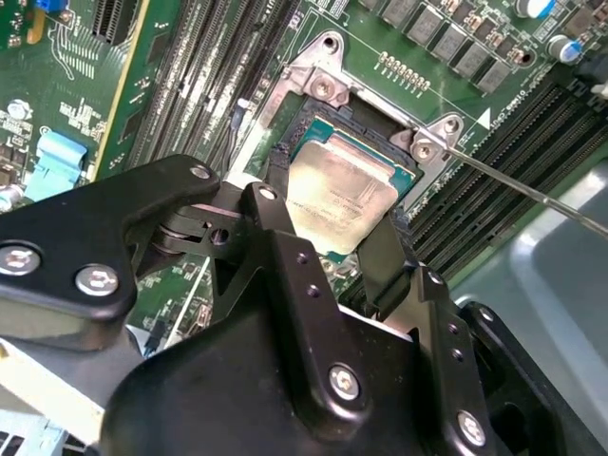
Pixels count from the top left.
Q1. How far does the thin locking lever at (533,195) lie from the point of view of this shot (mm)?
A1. 105 mm.

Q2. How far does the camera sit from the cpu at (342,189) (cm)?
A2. 14.3 cm.

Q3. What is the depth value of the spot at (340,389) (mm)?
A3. 60 mm.

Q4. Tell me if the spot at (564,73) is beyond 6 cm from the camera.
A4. Yes.

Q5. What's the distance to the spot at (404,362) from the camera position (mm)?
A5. 84 mm.

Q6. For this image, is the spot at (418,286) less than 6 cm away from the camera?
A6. No.

